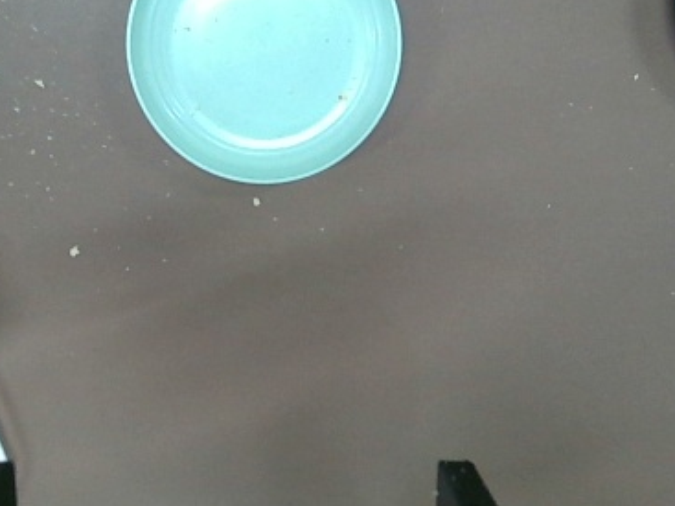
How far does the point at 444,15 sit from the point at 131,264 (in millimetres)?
309

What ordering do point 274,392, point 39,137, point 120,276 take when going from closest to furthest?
point 39,137 → point 120,276 → point 274,392

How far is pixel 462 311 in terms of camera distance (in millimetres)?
611

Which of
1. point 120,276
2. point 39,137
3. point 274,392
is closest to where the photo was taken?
point 39,137

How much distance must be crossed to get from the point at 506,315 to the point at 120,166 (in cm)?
34.0

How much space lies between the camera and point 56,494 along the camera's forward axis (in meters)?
0.621

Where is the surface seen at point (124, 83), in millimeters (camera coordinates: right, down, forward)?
(-160, -127, 516)

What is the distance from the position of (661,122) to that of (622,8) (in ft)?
0.317

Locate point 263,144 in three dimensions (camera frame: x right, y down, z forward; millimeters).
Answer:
(-57, -83, 538)

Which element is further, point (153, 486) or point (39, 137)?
point (153, 486)

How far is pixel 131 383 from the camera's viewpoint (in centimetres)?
59.5

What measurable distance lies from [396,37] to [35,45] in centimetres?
26.5

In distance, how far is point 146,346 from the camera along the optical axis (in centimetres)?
58.6

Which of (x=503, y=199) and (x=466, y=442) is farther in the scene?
(x=466, y=442)

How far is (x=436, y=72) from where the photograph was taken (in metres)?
0.543

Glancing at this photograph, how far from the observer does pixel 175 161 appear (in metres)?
0.540

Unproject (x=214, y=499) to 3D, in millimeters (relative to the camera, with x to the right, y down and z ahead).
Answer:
(-111, 219, 641)

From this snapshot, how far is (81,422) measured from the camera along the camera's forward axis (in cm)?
60.1

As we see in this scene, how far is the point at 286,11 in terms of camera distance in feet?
1.671

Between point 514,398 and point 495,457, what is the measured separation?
6.0cm

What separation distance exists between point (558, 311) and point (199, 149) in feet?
1.078

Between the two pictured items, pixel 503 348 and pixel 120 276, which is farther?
pixel 503 348

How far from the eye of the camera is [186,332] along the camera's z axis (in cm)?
58.6
